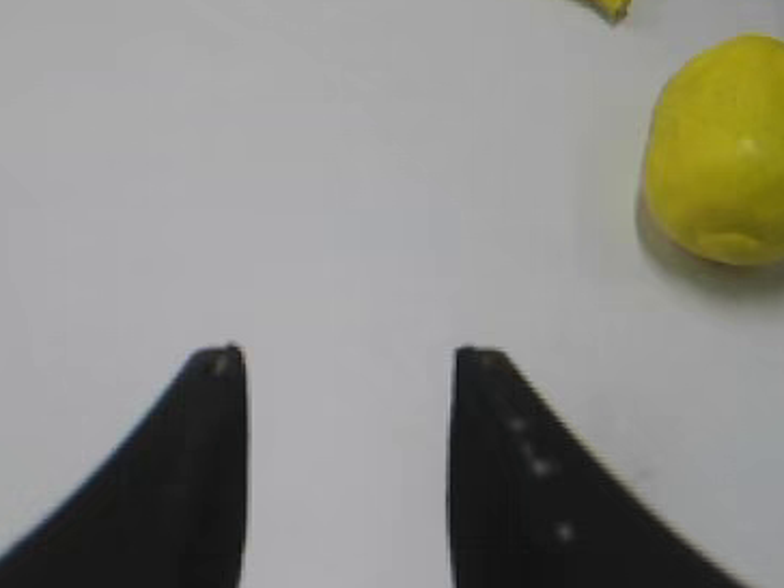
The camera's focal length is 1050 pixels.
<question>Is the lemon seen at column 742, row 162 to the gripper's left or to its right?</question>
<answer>The lemon seen at column 742, row 162? right.</answer>
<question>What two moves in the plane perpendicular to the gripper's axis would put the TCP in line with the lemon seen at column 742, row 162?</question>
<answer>You'd move 13.4 centimetres right and 5.7 centimetres down.</answer>
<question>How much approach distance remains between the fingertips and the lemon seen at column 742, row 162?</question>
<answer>Close to 22.8 centimetres.</answer>
